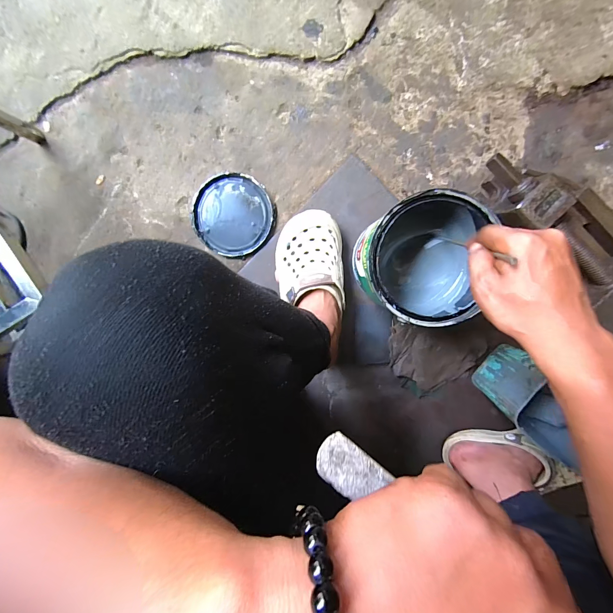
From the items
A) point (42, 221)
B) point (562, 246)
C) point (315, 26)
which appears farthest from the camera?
point (42, 221)

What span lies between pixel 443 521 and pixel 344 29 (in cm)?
71.1

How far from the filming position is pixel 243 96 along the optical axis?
0.56 m

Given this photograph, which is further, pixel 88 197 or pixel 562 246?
pixel 88 197

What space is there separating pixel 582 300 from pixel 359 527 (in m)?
0.25

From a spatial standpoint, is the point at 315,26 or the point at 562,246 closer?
the point at 562,246

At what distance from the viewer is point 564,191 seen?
0.45 meters

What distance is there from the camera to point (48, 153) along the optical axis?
1.901ft

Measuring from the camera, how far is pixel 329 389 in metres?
0.61

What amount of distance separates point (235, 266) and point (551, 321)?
0.50 meters

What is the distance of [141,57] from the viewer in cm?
55.5

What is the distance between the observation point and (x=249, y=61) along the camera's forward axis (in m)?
0.55

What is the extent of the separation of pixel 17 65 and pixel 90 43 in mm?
147

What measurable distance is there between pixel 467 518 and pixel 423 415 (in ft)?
1.87

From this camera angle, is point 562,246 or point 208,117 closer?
point 562,246

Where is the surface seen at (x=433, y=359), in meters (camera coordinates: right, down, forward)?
(0.242, 0.101, 0.579)

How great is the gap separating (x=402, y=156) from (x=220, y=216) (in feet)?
1.17

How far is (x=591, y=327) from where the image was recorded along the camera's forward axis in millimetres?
230

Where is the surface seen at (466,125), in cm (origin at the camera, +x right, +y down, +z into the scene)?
(29.5, -33.4, 56.1)

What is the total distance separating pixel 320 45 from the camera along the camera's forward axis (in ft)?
1.77

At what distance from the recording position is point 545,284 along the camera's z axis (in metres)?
0.23

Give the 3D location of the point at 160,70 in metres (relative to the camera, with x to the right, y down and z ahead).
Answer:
(-0.267, -0.432, 0.559)

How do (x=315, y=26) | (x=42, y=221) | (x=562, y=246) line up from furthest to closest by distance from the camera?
(x=42, y=221) > (x=315, y=26) > (x=562, y=246)
